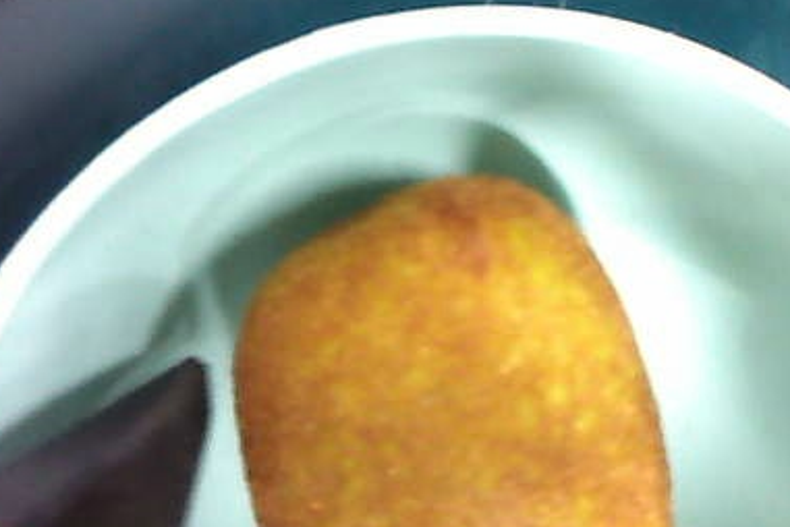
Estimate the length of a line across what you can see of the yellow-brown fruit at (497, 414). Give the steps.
Real size ≈ 5.3 cm
Opposite edges: (242, 429), (656, 406)
Size in pixels = sqrt((656 - 242)^2 + (429 - 406)^2) = 415 px
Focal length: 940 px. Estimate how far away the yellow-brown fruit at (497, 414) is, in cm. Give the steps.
Depth = focal length * real size / size in pixels = 940 * 5.3 / 415 = 12.0 cm
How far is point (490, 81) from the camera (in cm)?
12.3
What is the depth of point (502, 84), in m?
0.124
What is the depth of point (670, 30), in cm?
16.1
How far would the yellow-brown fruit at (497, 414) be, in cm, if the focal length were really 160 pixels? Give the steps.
Depth = focal length * real size / size in pixels = 160 * 5.3 / 415 = 2.0 cm
